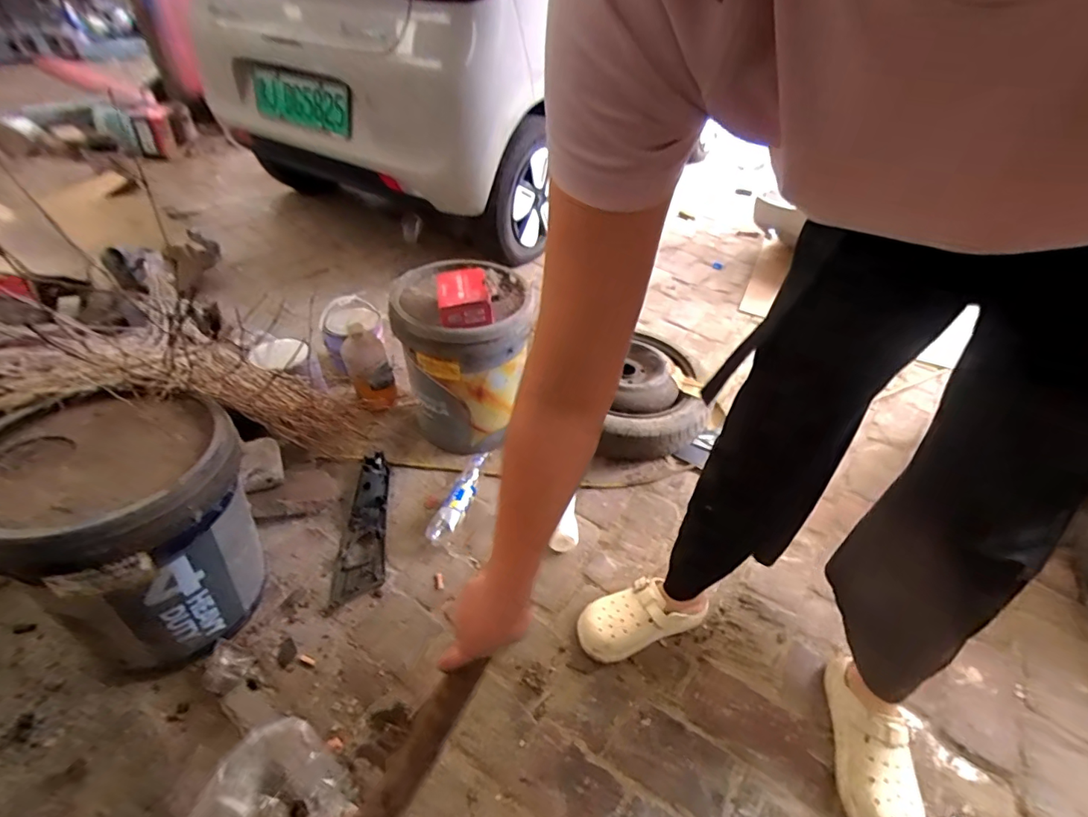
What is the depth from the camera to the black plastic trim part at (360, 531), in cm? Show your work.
Edge pixels: (377, 451), (354, 599)
True span across the line of sight ~ 30.7 cm
Span in pixels = sqrt((377 - 354)**2 + (599 - 451)**2) = 150 px
Focal length ~ 490 px
Distance from the camera = focal length * true span / span in pixels = 490 * 30.7 / 150 = 100.3 cm
